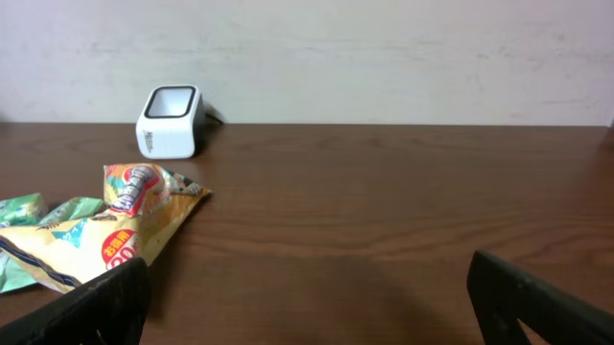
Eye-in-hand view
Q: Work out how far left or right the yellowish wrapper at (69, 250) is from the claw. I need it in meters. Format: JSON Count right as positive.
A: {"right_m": -0.173}
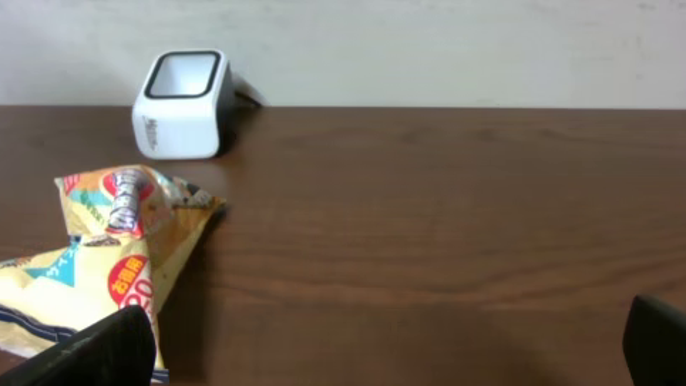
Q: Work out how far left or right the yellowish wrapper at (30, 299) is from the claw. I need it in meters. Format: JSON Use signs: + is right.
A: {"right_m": -0.174}
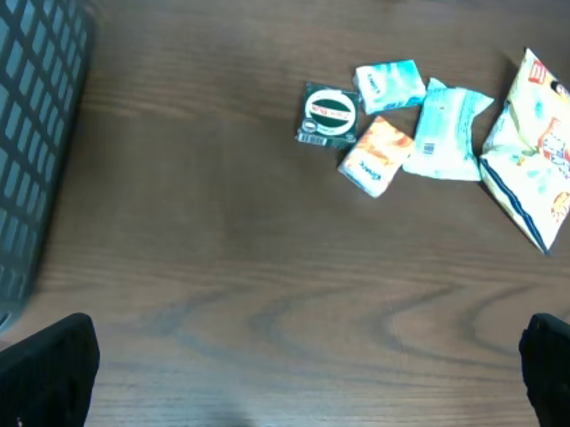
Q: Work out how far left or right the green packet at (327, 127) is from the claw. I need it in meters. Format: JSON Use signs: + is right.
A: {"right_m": 0.023}
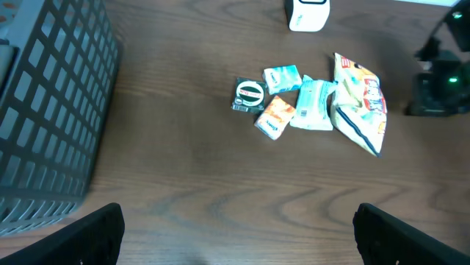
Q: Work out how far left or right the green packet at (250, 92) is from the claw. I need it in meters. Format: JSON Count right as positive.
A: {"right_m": 0.027}
